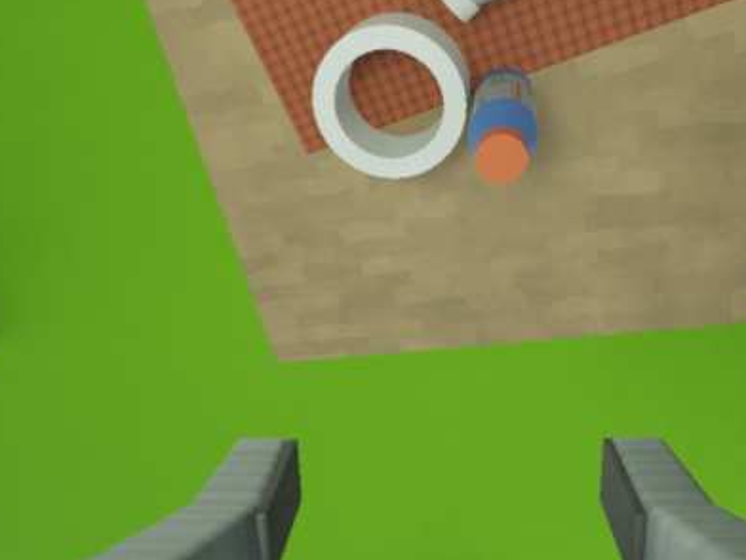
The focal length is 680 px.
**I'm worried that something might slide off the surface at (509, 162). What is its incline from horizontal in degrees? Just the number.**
0

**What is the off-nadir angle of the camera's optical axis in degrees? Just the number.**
33

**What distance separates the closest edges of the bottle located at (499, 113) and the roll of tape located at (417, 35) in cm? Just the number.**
0.4

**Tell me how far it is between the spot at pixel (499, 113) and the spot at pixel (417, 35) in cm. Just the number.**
8.1

